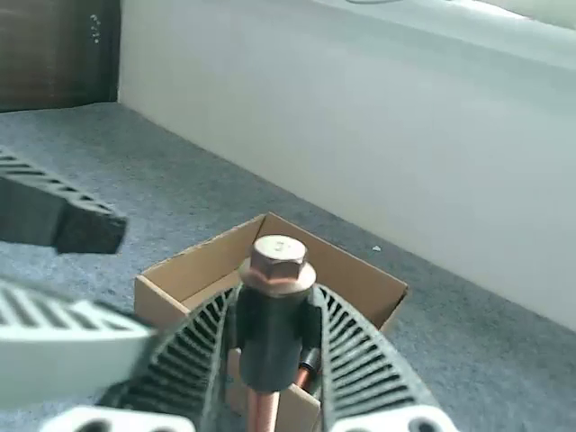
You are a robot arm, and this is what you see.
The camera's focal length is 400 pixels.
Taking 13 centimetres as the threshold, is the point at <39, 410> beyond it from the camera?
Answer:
Yes
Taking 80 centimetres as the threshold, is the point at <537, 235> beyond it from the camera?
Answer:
No
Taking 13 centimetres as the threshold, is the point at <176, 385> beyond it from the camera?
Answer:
No
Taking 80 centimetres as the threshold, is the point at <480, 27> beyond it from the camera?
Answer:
No
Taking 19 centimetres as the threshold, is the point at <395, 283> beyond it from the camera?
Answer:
Yes
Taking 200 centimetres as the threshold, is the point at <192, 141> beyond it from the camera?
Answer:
No
